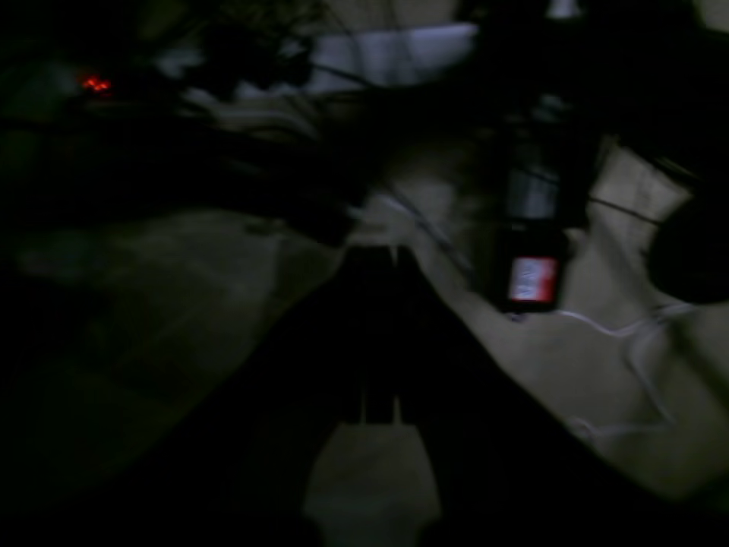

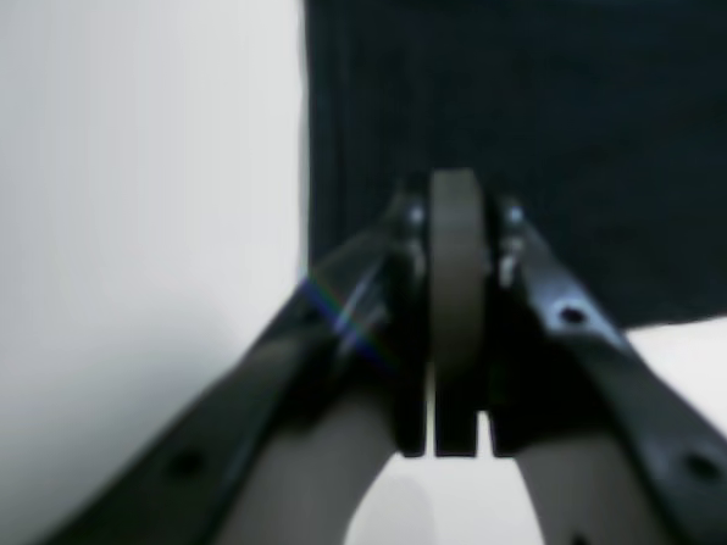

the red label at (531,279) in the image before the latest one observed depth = 60.0 cm
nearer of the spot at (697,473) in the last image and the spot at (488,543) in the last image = The spot at (697,473) in the last image
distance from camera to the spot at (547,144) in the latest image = 22.7 cm
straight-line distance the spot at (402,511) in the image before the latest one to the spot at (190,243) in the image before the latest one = 74.3 cm
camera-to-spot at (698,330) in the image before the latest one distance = 74.3 cm
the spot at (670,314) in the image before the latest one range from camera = 73.3 cm
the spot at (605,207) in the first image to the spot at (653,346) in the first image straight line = 32.4 cm
